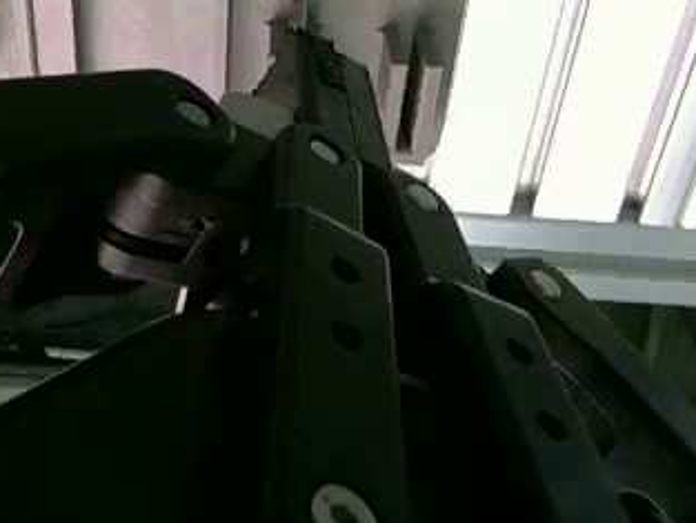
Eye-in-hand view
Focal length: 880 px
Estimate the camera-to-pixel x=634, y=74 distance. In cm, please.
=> Somewhere near 29.5cm.
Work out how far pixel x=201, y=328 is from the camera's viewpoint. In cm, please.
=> I'd estimate 9.0cm.
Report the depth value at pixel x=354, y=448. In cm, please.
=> That's 7.6cm.
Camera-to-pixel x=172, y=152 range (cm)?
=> Depth: 10.7cm.
